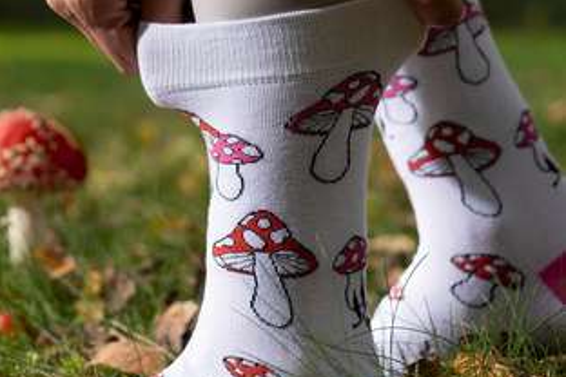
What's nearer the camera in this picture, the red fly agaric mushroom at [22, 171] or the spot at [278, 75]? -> The spot at [278, 75]
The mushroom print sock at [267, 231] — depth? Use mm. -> 806mm
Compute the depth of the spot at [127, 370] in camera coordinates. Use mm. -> 928mm
